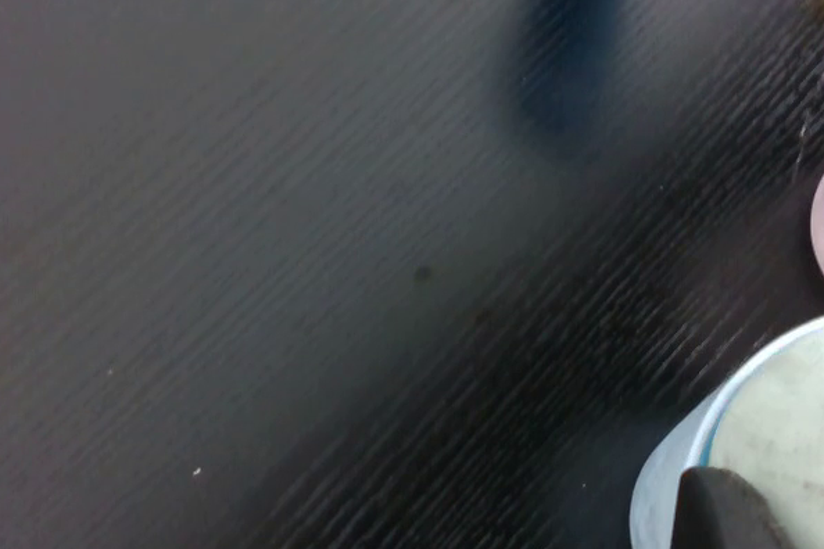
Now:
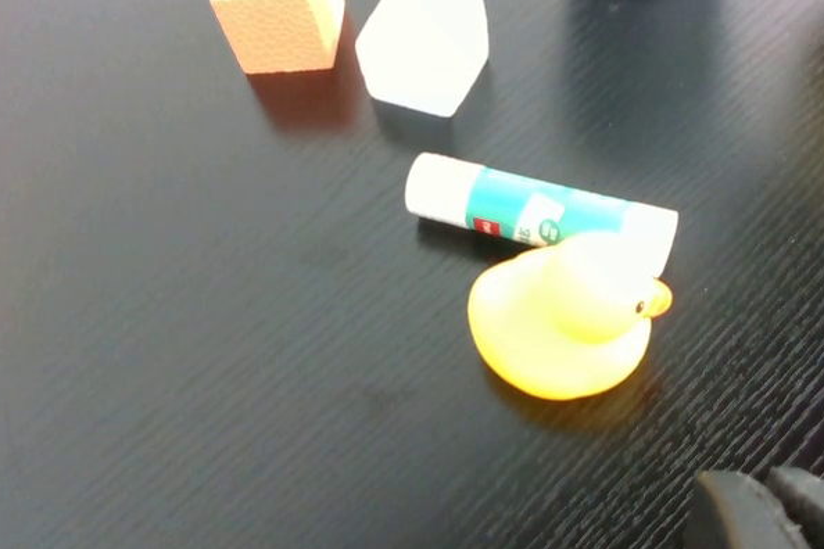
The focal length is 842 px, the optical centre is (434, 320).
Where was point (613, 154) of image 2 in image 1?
out of view
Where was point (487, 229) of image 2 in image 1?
out of view
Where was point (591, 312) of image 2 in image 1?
out of view
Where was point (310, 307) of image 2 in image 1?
out of view
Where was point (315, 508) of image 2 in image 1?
out of view
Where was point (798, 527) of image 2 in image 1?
on the gripper
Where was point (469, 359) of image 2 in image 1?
out of view
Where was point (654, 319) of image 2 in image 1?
out of view
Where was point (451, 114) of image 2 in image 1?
out of view
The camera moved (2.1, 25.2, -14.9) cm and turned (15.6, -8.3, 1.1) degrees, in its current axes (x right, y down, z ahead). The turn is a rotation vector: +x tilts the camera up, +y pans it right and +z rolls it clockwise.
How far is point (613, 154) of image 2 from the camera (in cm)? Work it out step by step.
Match in image 1: out of view, so can't triangulate
Depth ≈ 27.6 cm
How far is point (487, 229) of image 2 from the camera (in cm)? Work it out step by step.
Match in image 1: out of view, so can't triangulate
Depth ≈ 25.5 cm
